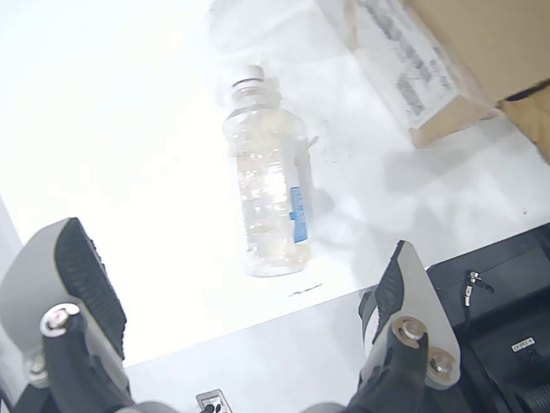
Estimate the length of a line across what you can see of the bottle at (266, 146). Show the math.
Physical size ≈ 18.5 cm
Endpoints: (254, 65), (286, 273)
Apparent size = √((286 − 254)² + (273 − 65)²) = 210 px
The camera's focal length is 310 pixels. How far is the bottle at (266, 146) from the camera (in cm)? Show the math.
Distance = focal length × physical size ÷ apparent size = 310 × 18.5 ÷ 210 = 27.3 cm
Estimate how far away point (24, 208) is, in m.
0.429
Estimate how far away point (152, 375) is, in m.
1.169
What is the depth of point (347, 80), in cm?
26.9
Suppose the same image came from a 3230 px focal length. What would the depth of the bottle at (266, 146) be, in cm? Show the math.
Distance = focal length × physical size ÷ apparent size = 3230 × 18.5 ÷ 210 = 284.5 cm
